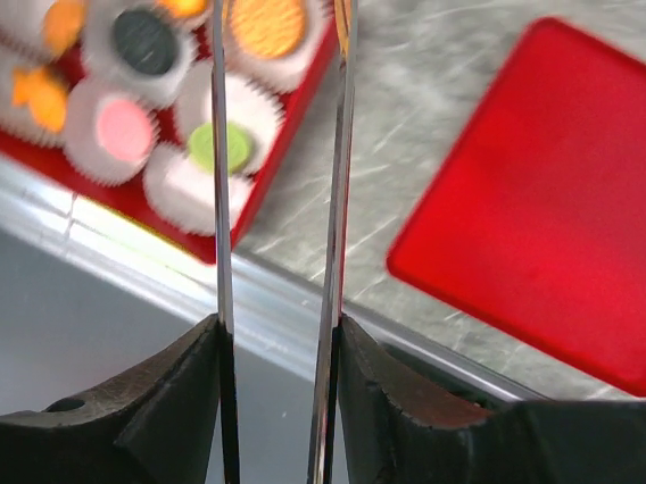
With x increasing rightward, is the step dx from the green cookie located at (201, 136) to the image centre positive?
Yes.

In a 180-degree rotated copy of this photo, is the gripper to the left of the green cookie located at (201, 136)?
Yes.

